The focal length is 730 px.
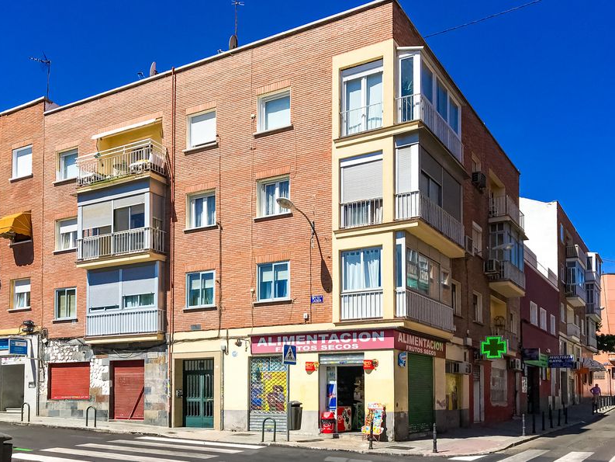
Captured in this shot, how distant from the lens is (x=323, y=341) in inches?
902

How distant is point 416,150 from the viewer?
22.4 metres

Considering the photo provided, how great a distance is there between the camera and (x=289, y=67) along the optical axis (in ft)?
81.8

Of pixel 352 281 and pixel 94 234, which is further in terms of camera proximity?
pixel 94 234

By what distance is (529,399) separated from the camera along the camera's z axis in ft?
127

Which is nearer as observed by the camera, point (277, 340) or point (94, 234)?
point (277, 340)

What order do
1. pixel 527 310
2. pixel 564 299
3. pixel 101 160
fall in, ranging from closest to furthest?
pixel 101 160
pixel 527 310
pixel 564 299

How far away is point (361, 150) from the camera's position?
23058 millimetres

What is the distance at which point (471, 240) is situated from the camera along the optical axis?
96.1 feet

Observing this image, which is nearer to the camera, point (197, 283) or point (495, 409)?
point (197, 283)

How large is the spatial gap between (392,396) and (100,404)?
1216 cm

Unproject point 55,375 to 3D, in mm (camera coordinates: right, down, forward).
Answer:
(-10132, 5799, 29481)

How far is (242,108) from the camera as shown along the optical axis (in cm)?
2585

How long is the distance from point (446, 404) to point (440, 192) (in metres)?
7.55

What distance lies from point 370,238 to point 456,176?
19.2ft

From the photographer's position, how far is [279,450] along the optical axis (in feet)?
62.3

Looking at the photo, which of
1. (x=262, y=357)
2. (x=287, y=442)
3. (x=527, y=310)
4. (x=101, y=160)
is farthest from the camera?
(x=527, y=310)

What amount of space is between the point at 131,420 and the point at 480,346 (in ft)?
46.0

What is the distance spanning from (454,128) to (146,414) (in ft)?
50.6

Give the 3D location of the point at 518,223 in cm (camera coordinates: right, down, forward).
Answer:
(1030, -38, 3549)

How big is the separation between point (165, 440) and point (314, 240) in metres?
7.62

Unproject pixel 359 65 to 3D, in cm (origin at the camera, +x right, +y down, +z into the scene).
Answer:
(167, -530, 2339)

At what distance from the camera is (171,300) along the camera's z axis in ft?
87.3
